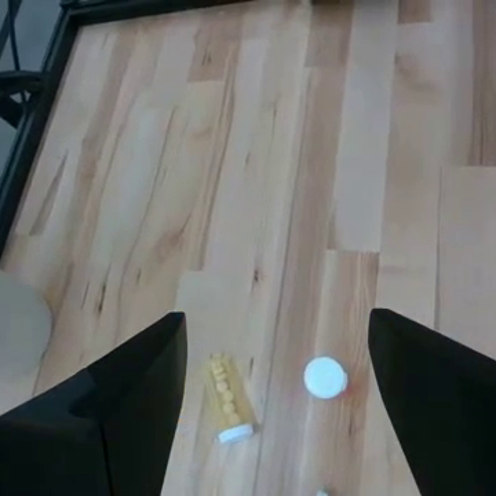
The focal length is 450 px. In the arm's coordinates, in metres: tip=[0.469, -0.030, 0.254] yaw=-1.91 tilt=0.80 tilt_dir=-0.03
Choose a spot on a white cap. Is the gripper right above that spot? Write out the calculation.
White cap: pixel (325, 378)
Going straight down, the gripper lands at: (351, 407)
Offset right in the image ≈ -0.011 m
Offset up in the image ≈ 0.015 m
Image right, in the arm's axes = (cos(yaw), sin(yaw)) = (cos(-1.91), sin(-1.91)) = (-0.333, -0.943)
Image up, in the arm's axes = (-sin(yaw), cos(yaw)) = (0.943, -0.333)
Move = offset right × image right + offset up × image up = -0.011 × (-0.333, -0.943) + 0.015 × (0.943, -0.333) = (0.018, 0.005) m
Target = tip + move = (0.469, -0.030) + (0.018, 0.005) = (0.487, -0.025) m
Length of the move = √(0.018² + 0.005²) = 0.019 m
Lined up (within 0.02 m)? 0.019 < 0.02, so yes
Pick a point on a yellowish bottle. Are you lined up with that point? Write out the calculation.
Yellowish bottle: pixel (229, 397)
Going straight down, the gripper lands at: (351, 407)
Offset right in the image ≈ -0.097 m
Offset up in the image ≈ 0.010 m
Image right, in the arm's axes = (cos(yaw), sin(yaw)) = (cos(-1.91), sin(-1.91)) = (-0.333, -0.943)
Image up, in the arm's axes = (-sin(yaw), cos(yaw)) = (0.943, -0.333)
Move = offset right × image right + offset up × image up = -0.097 × (-0.333, -0.943) + 0.010 × (0.943, -0.333) = (0.042, 0.088) m
Target = tip + move = (0.469, -0.030) + (0.042, 0.088) = (0.511, 0.058) m
Length of the move = √(0.042² + 0.088²) = 0.098 m
Lined up (within 0.02 m)? 0.098 ≥ 0.02, so no
